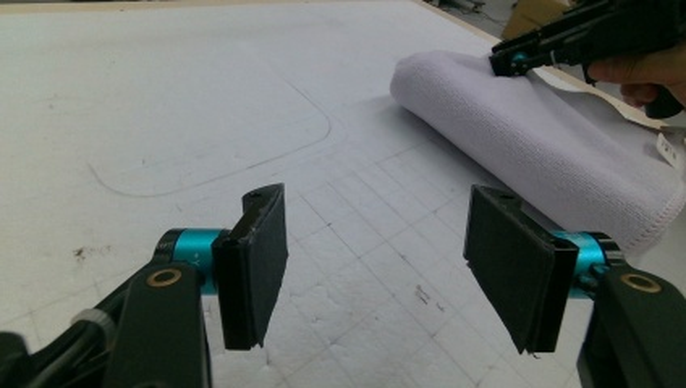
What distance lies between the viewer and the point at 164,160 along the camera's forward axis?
18.8 centimetres

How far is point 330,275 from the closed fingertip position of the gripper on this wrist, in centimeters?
5.7

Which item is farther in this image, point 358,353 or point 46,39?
point 46,39

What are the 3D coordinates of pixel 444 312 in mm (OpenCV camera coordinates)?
(45, 54, 158)

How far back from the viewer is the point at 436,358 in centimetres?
14.2

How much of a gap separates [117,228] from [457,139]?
20.0cm

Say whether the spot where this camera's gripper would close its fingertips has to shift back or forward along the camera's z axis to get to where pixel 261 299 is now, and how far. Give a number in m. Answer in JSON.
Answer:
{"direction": "back", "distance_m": 0.036}

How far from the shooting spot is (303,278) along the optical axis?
156 millimetres

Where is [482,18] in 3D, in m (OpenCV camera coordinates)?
(1.154, -1.452, 2.885)

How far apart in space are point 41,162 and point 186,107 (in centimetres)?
8.3

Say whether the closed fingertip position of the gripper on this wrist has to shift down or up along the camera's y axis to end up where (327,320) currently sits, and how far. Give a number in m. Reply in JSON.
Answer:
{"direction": "down", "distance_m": 0.045}

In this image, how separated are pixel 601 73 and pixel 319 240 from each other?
266 mm

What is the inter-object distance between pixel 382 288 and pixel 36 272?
13.9 centimetres

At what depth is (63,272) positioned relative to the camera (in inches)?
5.32

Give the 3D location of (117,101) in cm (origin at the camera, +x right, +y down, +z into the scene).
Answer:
(-14.0, -5.8, 21.6)

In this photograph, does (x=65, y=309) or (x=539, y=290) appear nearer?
(x=539, y=290)

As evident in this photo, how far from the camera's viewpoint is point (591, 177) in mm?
189

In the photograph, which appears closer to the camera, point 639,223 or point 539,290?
point 539,290

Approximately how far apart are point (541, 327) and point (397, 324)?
3.31 inches

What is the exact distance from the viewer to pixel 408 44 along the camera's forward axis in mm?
390

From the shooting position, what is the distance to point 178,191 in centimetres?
17.5

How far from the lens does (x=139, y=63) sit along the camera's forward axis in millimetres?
250

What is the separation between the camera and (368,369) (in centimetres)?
13.3

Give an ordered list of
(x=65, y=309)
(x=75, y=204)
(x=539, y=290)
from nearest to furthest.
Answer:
(x=539, y=290) < (x=65, y=309) < (x=75, y=204)

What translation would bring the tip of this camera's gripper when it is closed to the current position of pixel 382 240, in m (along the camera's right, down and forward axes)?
(0.011, 0.016, 0.067)

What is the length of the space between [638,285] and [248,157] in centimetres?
18.2

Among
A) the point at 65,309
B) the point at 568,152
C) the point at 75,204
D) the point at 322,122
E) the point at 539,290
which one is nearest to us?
the point at 539,290
